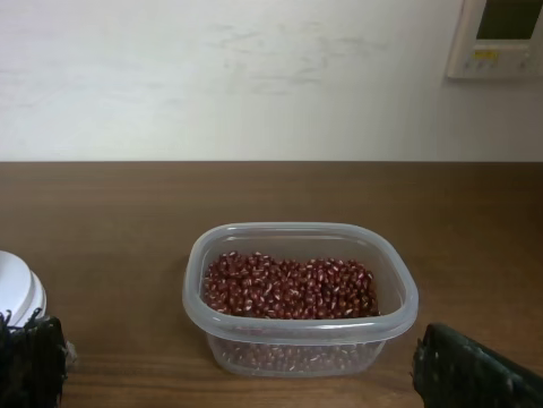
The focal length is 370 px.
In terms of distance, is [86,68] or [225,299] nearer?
[225,299]

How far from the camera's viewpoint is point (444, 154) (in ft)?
2.100

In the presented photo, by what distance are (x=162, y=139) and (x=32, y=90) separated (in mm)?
210

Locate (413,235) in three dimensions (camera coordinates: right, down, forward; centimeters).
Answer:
(16.8, 3.7, 45.0)

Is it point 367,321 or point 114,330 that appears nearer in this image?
point 367,321

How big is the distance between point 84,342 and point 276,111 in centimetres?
42.5

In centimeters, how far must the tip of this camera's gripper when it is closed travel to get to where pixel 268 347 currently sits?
15.6

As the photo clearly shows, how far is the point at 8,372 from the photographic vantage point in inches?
2.73

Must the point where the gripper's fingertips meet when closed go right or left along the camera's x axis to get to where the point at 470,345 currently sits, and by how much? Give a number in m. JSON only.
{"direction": "right", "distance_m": 0.049}

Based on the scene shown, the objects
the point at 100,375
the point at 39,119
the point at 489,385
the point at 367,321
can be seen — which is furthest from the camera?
the point at 39,119

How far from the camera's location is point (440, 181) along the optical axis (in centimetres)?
58.2

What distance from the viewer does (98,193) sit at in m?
0.506

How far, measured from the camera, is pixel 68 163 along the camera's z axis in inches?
23.24

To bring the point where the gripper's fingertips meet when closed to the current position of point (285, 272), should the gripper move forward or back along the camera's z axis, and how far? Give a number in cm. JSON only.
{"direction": "forward", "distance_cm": 21.2}

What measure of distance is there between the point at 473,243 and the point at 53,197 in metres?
0.543

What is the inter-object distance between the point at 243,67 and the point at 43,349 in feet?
1.717

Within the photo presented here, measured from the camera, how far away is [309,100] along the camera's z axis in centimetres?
57.8

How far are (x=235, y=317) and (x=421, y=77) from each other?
49.9cm

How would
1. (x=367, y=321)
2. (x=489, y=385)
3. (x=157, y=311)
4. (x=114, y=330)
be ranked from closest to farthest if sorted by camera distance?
(x=489, y=385) < (x=367, y=321) < (x=114, y=330) < (x=157, y=311)

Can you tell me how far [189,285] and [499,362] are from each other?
8.10 inches

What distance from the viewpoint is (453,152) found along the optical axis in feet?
2.100

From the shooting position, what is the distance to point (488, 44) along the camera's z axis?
0.541m

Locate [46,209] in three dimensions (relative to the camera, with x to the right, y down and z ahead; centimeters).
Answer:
(-29.7, 0.7, 46.3)

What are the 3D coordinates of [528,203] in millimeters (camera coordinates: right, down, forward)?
(356, -1, 532)

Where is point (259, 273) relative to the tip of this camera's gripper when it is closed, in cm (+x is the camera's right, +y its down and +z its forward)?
(-0.3, 2.1, 20.2)

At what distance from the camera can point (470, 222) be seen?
1.581 ft

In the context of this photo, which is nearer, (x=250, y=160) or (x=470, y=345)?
(x=470, y=345)
